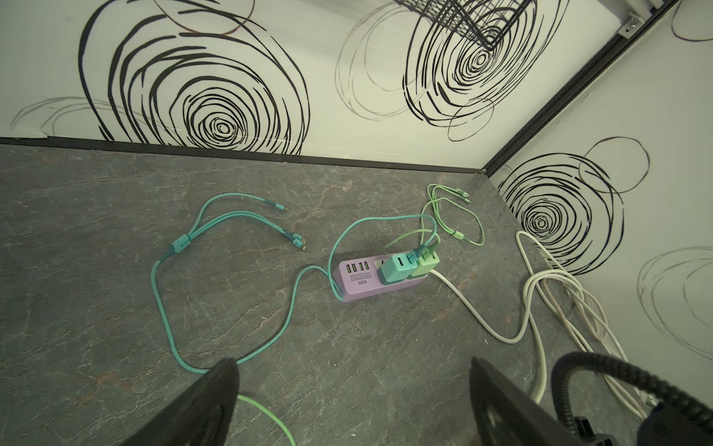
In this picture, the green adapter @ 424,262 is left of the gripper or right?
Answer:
right
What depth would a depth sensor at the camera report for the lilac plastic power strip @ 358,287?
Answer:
14.1 inches
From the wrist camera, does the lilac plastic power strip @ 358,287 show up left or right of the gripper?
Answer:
right
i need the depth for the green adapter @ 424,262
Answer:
14.8 inches
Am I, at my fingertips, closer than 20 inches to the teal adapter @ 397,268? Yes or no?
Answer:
yes
